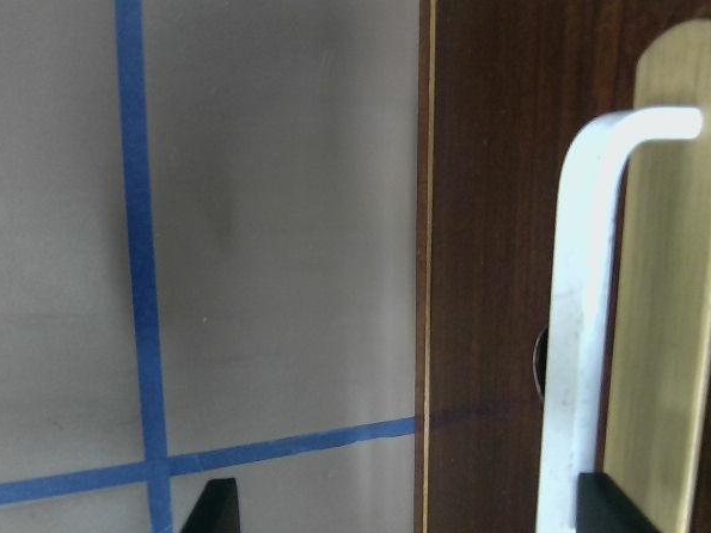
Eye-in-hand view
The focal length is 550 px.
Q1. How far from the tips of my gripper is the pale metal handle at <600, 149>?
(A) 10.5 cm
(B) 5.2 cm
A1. (A) 10.5 cm

